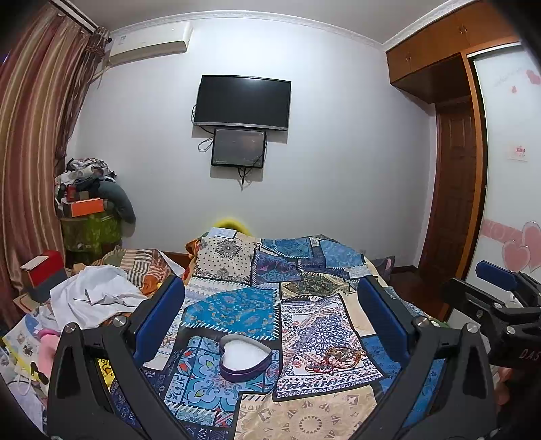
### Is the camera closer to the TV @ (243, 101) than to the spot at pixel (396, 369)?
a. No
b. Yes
a.

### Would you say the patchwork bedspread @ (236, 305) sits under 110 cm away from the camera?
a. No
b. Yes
b.

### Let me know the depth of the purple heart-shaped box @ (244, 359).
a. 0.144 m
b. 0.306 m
b.

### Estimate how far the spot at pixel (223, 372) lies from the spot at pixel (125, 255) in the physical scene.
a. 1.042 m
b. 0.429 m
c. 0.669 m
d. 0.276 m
a.

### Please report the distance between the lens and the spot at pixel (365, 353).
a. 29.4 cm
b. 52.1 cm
a.

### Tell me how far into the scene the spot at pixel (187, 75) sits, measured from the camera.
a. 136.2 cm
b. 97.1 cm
a.

